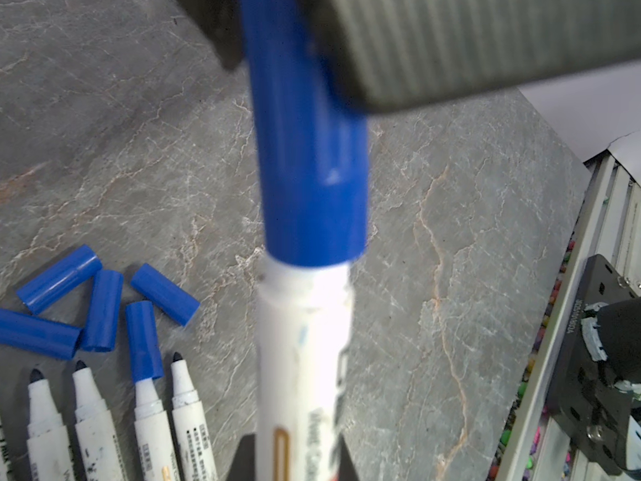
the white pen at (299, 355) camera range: 0.046 m.
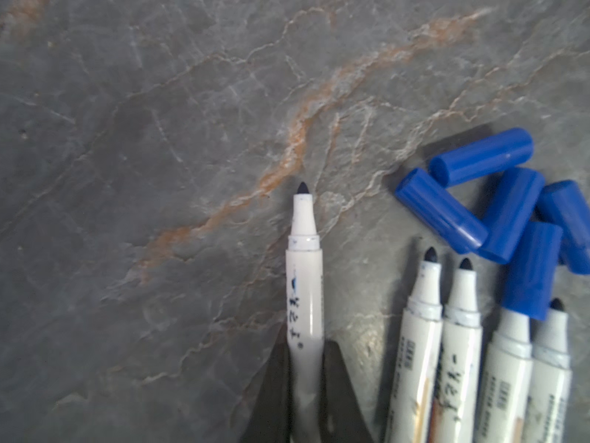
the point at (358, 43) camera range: 0.101 m.
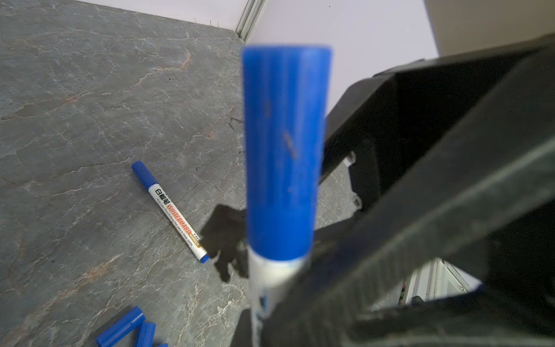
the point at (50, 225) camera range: 0.210 m.
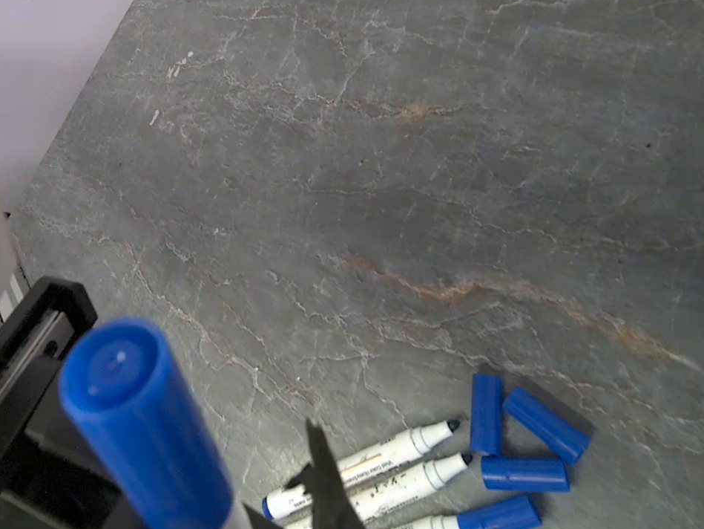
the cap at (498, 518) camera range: 0.259 m.
